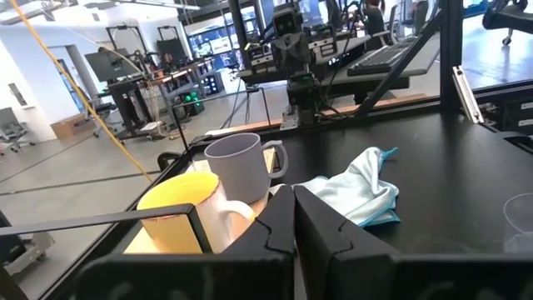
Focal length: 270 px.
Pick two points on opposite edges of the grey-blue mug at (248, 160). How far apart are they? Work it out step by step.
Real span ≈ 10.9 cm
Edge pixels: (235, 134), (265, 194)
Apparent span = √((265 - 235)² + (194 - 134)²) = 67 px
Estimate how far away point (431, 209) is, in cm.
38.2
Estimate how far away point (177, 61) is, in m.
4.810
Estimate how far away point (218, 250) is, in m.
0.277
